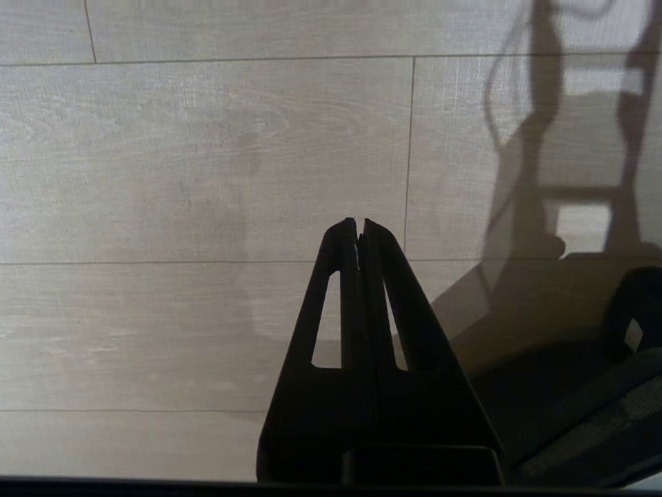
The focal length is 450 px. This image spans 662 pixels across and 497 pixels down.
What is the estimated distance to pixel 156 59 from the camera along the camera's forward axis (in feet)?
1.32

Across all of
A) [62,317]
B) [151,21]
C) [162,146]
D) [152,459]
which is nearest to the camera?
[151,21]

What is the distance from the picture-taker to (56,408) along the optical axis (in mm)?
546

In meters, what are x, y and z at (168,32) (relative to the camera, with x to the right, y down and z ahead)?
(-0.144, -0.191, 0.394)

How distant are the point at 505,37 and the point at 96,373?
56.3cm

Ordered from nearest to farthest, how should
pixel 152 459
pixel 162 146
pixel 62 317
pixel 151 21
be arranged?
pixel 151 21 < pixel 162 146 < pixel 62 317 < pixel 152 459

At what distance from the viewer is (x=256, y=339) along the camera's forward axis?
50.7 cm

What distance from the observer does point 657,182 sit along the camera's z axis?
1.461 feet

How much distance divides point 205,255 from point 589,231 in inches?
15.64

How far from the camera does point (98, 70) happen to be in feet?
1.33

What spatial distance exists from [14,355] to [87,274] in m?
0.15

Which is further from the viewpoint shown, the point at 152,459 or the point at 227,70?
the point at 152,459

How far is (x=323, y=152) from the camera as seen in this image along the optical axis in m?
0.43

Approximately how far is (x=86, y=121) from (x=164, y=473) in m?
0.45

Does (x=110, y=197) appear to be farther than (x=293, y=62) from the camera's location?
Yes

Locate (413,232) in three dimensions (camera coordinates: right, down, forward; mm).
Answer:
(84, -17, 463)

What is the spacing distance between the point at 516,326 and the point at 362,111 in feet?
0.95

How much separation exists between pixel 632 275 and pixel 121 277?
542mm

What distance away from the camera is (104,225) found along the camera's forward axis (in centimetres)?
45.9

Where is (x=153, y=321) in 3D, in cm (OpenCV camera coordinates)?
(-20.0, 8.2, 50.0)

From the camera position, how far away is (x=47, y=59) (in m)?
0.40

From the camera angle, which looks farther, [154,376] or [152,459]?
[152,459]

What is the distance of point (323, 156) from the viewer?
434 millimetres
